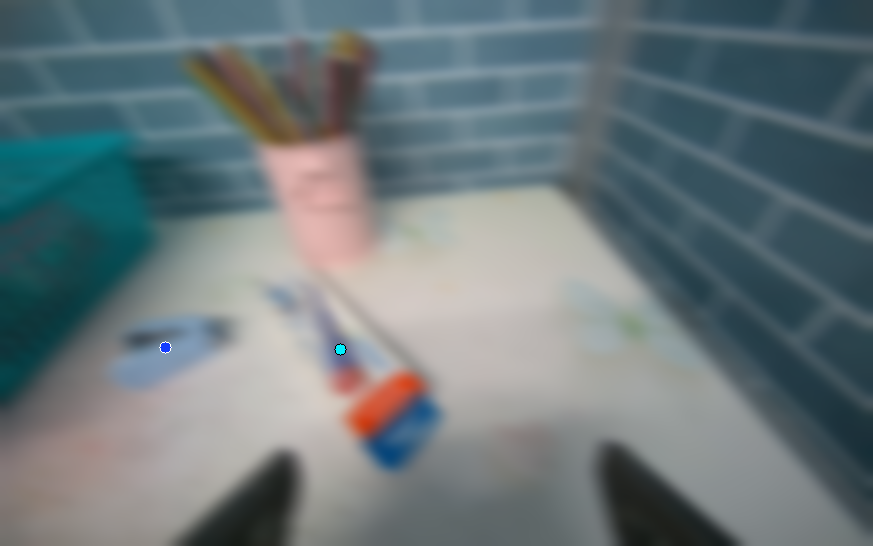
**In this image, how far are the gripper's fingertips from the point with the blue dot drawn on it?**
235 mm

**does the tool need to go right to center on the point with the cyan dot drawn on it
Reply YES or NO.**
NO

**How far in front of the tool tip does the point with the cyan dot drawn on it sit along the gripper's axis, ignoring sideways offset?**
122 mm

